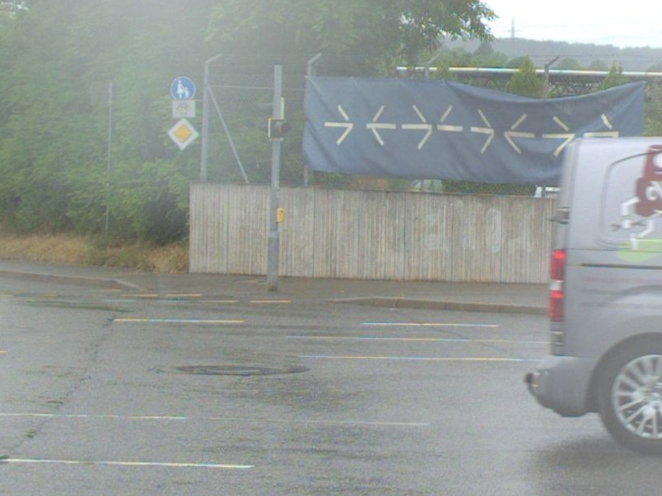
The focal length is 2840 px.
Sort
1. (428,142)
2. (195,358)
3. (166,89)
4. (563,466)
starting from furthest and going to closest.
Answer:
(166,89), (428,142), (195,358), (563,466)

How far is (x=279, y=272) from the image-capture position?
45777 mm

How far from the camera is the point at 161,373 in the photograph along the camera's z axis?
23.0 metres

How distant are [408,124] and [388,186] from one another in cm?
102

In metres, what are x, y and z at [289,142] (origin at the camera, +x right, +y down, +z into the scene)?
(-0.71, -1.79, 48.76)

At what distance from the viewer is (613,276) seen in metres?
16.1

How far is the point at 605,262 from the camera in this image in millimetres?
16117

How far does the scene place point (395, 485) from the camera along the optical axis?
46.9ft

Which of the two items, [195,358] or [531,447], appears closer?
[531,447]

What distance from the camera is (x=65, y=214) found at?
6531 centimetres

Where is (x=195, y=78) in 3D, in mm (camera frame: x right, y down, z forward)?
(-2248, -2805, 47410)

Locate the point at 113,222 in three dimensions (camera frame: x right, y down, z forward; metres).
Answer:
(-4.61, -0.54, 60.55)

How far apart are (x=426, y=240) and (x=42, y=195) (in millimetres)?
26681

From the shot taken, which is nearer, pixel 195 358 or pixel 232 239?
pixel 195 358

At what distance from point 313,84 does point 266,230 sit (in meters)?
3.59

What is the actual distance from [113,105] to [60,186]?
305cm

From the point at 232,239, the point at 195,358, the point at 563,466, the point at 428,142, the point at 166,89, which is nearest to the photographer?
the point at 563,466

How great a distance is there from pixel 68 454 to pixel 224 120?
31.3m

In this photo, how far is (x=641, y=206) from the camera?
1614cm

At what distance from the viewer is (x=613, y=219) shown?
16.2 meters

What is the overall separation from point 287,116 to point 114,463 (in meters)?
35.0

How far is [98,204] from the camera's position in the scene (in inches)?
2436

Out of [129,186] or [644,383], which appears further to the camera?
[129,186]
